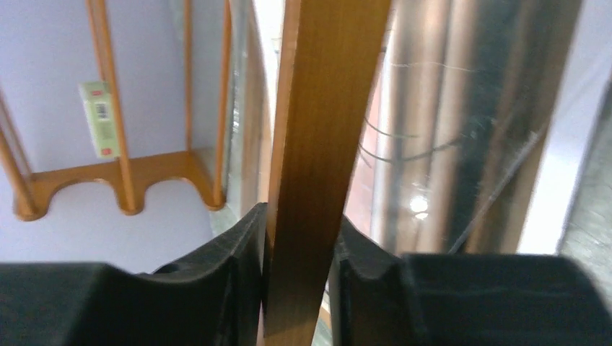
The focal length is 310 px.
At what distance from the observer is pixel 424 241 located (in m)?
0.236

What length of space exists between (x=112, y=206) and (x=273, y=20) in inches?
20.46

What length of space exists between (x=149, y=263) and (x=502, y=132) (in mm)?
716

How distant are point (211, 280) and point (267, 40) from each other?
340mm

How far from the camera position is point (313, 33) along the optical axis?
65 millimetres

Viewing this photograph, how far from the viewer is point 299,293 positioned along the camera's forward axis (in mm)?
105

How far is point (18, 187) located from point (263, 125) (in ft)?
1.252

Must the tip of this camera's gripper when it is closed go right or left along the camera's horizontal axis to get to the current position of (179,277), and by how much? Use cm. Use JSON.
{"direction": "left", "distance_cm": 2.1}

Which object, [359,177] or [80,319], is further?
[359,177]

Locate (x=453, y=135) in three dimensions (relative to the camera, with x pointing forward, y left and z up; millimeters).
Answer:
(200, -91, 23)

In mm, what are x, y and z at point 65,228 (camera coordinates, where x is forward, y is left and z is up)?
(588, 468, -109)

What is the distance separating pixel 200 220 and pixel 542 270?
0.765 meters

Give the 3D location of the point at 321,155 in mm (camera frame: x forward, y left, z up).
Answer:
(81, -3, 4)

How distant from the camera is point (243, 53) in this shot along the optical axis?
1.387 feet

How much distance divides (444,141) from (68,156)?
2.174 feet

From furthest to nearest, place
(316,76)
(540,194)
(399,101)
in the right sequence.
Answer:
(399,101), (540,194), (316,76)

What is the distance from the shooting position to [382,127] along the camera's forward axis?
247 mm

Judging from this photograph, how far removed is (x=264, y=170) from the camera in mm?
439

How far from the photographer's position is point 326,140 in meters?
0.080

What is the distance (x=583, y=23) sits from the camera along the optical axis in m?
0.139

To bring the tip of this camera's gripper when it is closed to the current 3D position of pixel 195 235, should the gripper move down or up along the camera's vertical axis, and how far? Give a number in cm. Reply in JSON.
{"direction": "down", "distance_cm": 13.0}

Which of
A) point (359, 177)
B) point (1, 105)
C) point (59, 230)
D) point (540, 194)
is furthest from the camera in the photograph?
point (59, 230)

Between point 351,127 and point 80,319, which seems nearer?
point 80,319

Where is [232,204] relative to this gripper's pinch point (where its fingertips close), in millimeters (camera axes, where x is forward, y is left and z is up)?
(433, 141, -42)

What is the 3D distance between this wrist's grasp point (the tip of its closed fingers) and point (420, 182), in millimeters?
117

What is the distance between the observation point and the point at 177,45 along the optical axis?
0.661 meters
